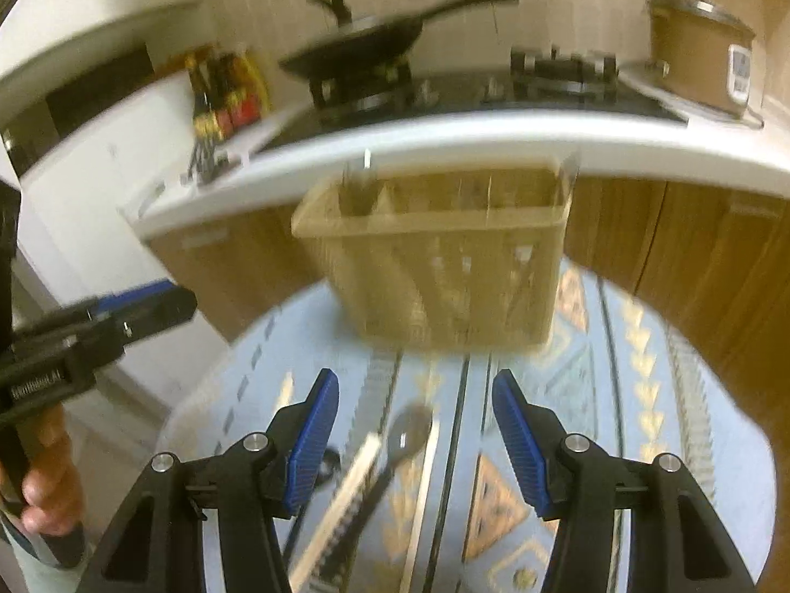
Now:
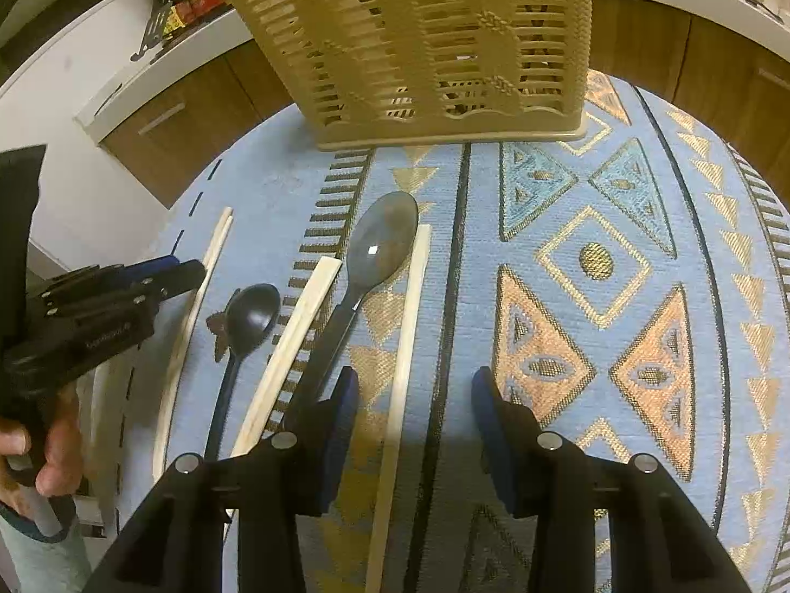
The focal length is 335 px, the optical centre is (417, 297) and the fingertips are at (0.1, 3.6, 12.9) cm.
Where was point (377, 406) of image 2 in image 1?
[404, 530]
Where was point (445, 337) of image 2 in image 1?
[445, 493]
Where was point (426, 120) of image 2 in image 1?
[440, 340]
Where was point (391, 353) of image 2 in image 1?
[413, 500]
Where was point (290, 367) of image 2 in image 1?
[349, 502]
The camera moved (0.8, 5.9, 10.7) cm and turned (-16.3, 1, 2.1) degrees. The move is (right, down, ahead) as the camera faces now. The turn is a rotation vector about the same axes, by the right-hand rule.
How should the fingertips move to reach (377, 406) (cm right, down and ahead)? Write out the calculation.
In image 1: (404, 530)
Lens distortion: significant, but it mostly cancels in the depth
Without the rotation = (404, 530) rotated by (16.3, -1, -2.1) degrees = (406, 410)
Disparity in x = 406 − 377 = 29 px
Pixels from centre = 406 − 417 = -11 px
Depth = (focal length × move right − pixels from centre × move ahead) / disparity = (335 × 0.8 − (-11) × 10.7) / 29 = (268 − (-117.7)) / 29 = 385.7 / 29 = 13.3 cm
Right of the camera ≈ -1.7 cm
Down from the camera ≈ 4.5 cm
Offset = (right, down, depth) − fingertips = (-1.7, 4.5, 13.3) − (0.1, 3.6, 12.9) = (-1.8, 0.9, 0.4) cm
Would the fingertips close on that exact spot? yes
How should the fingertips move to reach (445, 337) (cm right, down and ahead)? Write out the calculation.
In image 1: (445, 493)
Lens distortion: too large to triangulate
Depth by eye ≈ 13.9 cm
Right of the camera = (x − centre x) × depth / focal length = (445 − 417) × 13.9 / 335 = 1.2 cm
Down from the camera = (y − centre y) × depth / focal length = (337 − 297) × 13.9 / 335 = 1.7 cm
Offset = (right, down, depth) − fingertips = (1.2, 1.7, 13.9) − (0.1, 3.6, 12.9) = (1.1, -1.9, 1.0) cm
Would the fingertips close on that exact spot? maybe
